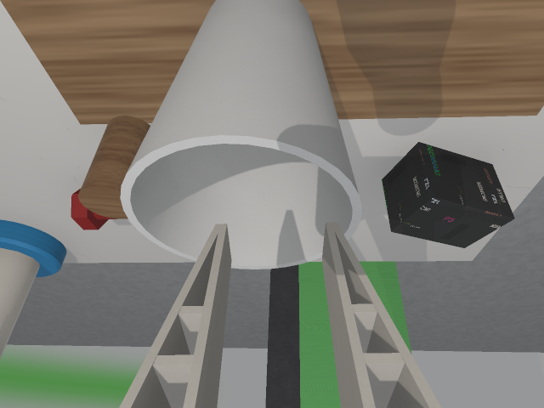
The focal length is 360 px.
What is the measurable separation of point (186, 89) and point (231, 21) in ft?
0.140

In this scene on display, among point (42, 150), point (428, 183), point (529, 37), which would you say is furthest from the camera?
point (42, 150)

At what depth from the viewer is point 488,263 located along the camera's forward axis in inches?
90.98

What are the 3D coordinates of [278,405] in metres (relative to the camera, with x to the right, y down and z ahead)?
(0.026, 0.816, 1.468)

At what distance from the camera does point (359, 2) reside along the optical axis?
0.168 metres

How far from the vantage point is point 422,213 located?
22.6cm

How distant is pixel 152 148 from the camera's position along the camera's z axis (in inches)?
3.84

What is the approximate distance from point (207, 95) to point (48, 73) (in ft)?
0.503

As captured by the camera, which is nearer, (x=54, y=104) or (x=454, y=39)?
(x=454, y=39)

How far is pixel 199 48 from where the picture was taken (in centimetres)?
13.2

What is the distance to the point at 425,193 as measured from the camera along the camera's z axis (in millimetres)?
221

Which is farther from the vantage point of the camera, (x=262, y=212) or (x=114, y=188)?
(x=114, y=188)

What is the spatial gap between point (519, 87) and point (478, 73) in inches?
1.10

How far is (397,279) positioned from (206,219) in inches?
67.98

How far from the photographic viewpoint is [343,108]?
218 millimetres

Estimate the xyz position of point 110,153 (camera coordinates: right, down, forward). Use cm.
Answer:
(-9.4, -2.9, 21.0)

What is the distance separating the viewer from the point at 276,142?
9.2cm
